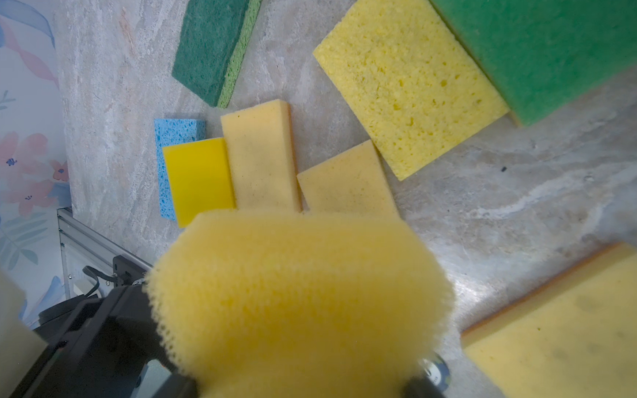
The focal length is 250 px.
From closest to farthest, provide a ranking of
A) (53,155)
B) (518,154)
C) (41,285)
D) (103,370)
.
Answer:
(103,370) < (518,154) < (53,155) < (41,285)

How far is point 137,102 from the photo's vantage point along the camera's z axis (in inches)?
12.35

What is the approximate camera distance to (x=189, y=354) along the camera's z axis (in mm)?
60

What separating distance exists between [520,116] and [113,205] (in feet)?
1.689

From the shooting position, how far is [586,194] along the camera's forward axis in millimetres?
169

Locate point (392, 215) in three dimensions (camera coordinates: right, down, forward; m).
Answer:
(0.055, 0.012, 0.195)

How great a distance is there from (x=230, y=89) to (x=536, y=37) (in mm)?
238

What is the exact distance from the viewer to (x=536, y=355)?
17.8cm

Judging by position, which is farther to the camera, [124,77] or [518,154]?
[124,77]

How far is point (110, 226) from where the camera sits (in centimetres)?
39.5

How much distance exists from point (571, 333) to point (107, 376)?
26.8 cm

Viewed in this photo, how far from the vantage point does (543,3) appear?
145mm

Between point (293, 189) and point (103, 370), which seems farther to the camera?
point (293, 189)

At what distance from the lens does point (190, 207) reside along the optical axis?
0.255 meters

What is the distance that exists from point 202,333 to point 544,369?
0.227 metres

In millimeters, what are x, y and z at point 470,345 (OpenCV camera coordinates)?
(112, 102, 193)

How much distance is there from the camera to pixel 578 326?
16.7cm

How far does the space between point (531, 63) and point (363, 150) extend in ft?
0.342

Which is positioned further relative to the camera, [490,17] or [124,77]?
[124,77]

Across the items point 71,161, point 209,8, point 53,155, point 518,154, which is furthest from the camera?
point 53,155

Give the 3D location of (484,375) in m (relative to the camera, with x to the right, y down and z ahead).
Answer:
(0.134, 0.134, 0.213)

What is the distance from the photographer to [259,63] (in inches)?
9.31

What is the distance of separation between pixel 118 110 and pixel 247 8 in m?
0.257
